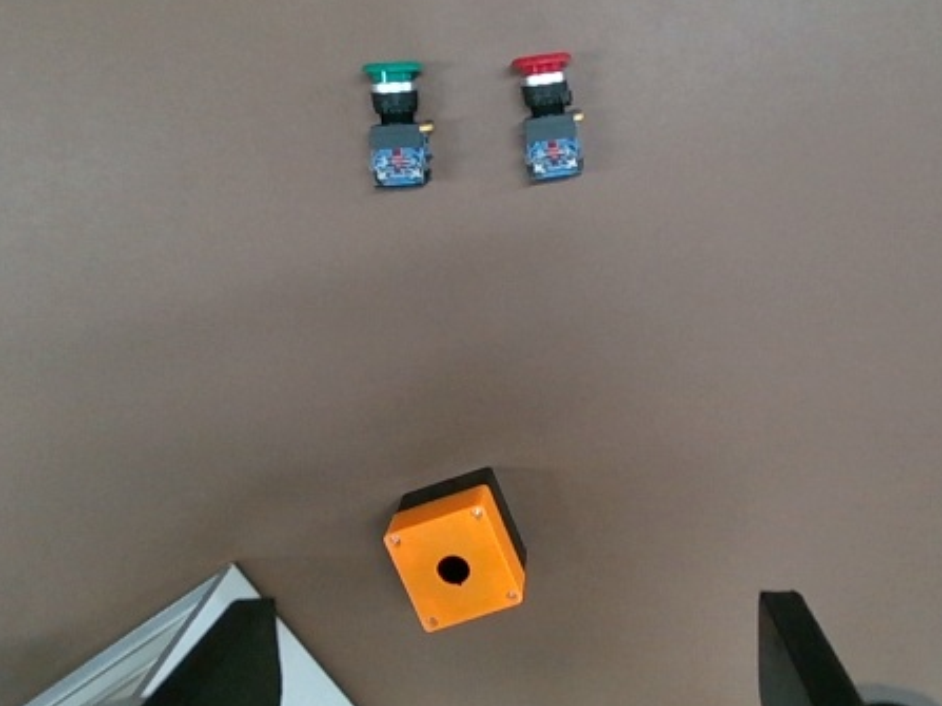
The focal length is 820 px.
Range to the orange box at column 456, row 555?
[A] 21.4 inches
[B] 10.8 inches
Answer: [A] 21.4 inches
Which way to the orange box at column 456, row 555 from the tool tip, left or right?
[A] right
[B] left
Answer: [B] left
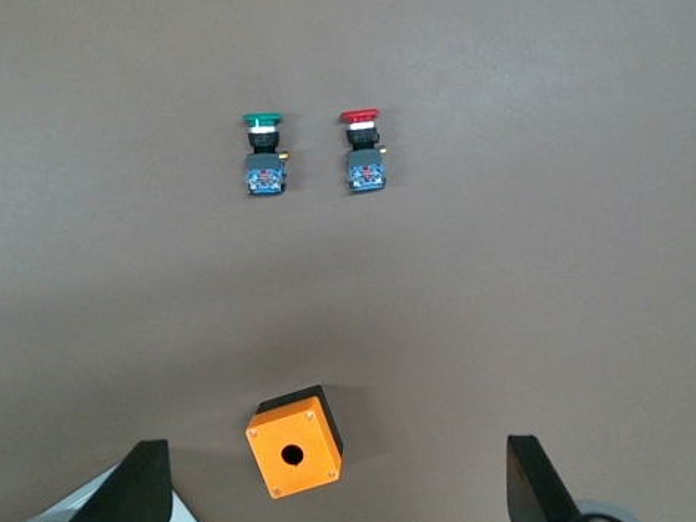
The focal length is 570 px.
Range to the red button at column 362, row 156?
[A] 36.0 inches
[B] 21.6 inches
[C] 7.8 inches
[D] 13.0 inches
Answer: [B] 21.6 inches
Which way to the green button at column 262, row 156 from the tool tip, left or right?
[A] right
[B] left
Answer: [B] left
